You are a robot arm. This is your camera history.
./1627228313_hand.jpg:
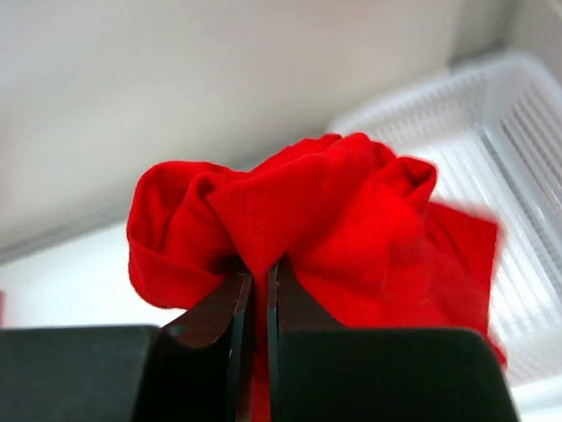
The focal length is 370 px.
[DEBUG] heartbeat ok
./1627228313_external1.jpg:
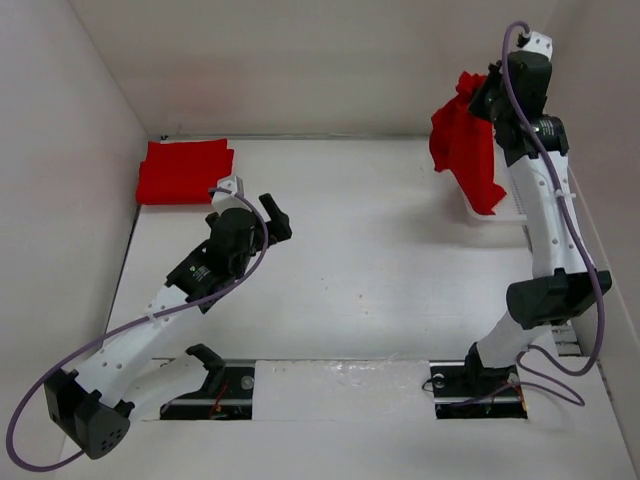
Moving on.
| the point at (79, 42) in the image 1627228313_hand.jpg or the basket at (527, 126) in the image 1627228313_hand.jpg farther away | The basket at (527, 126) in the image 1627228313_hand.jpg. |
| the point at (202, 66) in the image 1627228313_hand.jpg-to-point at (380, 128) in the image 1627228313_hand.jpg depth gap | 8 cm. |
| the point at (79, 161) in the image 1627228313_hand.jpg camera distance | 52 cm. |
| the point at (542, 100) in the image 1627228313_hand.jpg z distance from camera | 44 cm. |
